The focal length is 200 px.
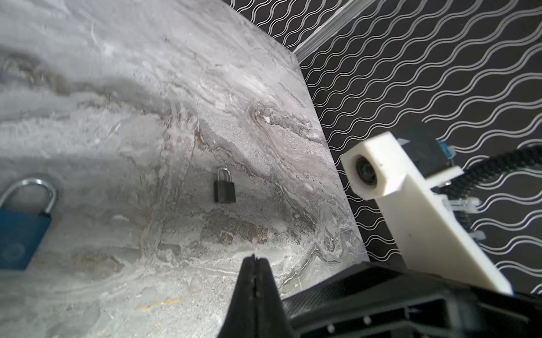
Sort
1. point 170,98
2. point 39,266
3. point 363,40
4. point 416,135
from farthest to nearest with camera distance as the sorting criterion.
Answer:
1. point 363,40
2. point 170,98
3. point 39,266
4. point 416,135

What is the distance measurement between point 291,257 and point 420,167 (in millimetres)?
291

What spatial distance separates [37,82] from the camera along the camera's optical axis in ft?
0.57

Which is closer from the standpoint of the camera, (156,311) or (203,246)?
(156,311)

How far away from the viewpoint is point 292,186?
44.0 centimetres

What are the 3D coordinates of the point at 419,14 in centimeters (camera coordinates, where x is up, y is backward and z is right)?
(39.0, -55.1, 39.7)

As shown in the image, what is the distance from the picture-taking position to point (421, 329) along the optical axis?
0.09 m

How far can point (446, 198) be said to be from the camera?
0.12 m

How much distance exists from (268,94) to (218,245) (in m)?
0.35

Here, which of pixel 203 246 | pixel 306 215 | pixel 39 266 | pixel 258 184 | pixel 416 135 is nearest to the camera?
pixel 416 135

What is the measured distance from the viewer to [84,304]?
6.39 inches

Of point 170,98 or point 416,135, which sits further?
point 170,98

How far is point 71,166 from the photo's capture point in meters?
0.18

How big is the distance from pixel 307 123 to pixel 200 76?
0.35 metres

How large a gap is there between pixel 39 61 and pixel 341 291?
1.041 feet

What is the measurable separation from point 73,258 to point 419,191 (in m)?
0.25

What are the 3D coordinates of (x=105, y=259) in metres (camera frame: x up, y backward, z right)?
(-0.075, -0.179, -0.149)

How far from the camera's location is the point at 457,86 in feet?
1.66

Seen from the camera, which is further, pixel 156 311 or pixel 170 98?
pixel 170 98

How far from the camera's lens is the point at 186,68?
1.055 feet

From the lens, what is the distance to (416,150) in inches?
4.70

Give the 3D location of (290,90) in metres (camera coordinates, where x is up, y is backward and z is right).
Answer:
(0.221, -0.604, 0.057)

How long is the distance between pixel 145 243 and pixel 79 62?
199 millimetres
